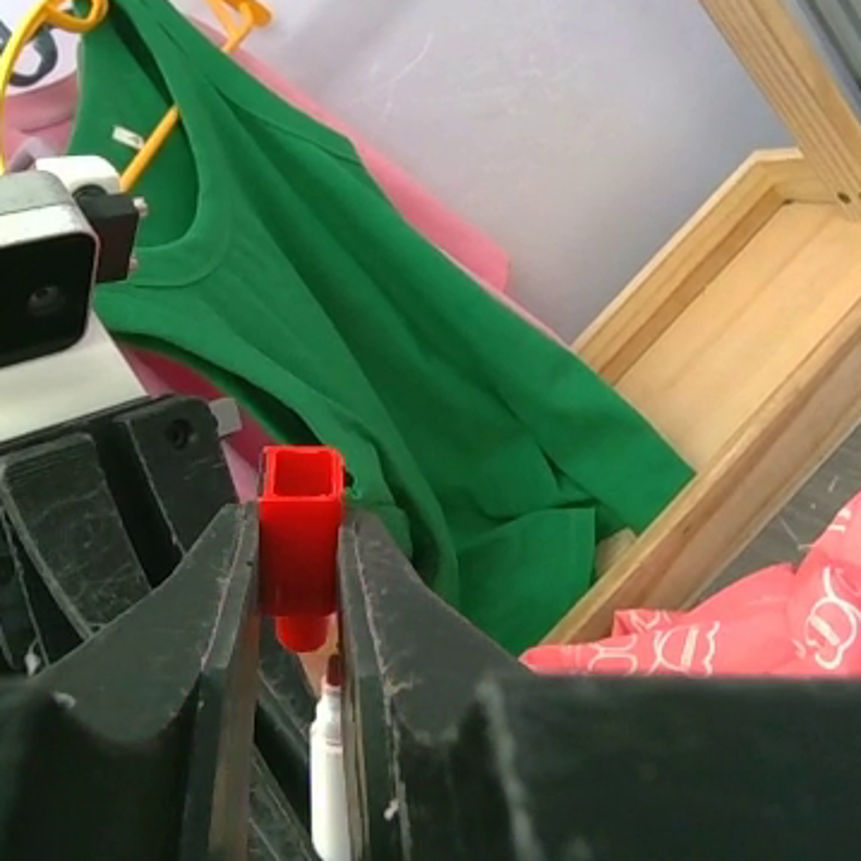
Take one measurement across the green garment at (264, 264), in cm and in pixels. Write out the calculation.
Real span ≈ 41.3 cm
Endpoints: (78, 113), (601, 538)
Apparent span = √((601 − 78)² + (538 − 113)²) = 674 px
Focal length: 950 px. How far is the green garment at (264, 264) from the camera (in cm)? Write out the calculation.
Depth = focal length × real span ÷ apparent span = 950 × 41.3 ÷ 674 = 58.2 cm
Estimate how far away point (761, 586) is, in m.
0.48
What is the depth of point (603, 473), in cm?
62.3
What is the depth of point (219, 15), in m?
0.65
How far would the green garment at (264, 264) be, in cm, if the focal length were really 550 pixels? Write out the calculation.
Depth = focal length × real span ÷ apparent span = 550 × 41.3 ÷ 674 = 33.7 cm
